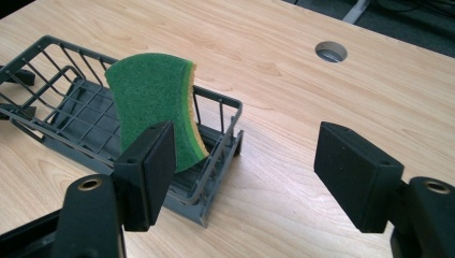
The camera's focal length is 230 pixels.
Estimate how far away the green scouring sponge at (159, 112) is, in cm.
19.9
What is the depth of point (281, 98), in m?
0.325
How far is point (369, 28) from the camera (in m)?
1.509
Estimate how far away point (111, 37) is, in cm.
39.6
